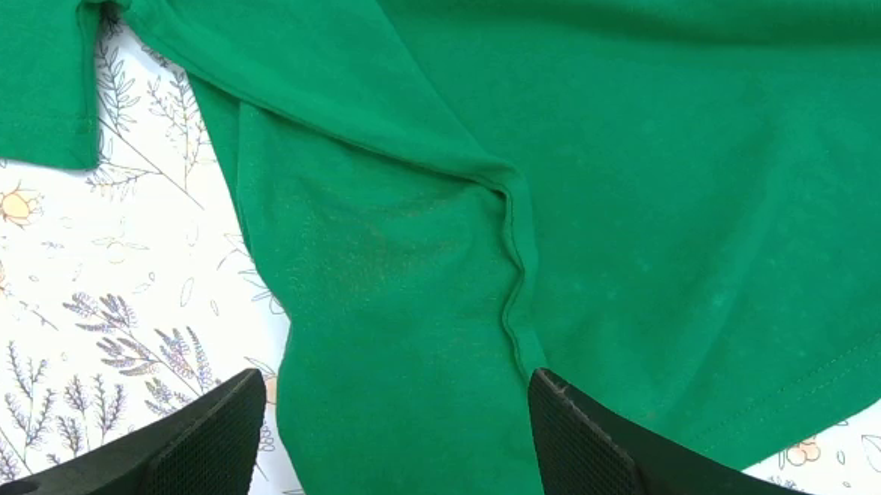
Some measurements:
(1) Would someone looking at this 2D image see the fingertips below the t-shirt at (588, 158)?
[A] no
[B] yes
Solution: B
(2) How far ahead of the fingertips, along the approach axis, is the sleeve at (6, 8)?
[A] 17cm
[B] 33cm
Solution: A
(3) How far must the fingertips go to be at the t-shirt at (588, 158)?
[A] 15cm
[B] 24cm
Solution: A
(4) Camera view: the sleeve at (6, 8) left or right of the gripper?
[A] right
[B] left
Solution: B
